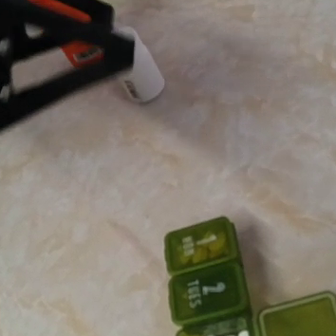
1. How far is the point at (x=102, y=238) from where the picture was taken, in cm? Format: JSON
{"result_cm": 33.1}
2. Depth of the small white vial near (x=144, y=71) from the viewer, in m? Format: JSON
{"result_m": 0.381}
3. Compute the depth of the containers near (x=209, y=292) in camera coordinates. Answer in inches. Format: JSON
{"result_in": 9.7}
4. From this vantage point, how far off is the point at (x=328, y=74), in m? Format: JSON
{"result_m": 0.339}
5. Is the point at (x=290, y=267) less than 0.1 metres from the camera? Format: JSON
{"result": false}
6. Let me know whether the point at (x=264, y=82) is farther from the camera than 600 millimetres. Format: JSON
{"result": false}
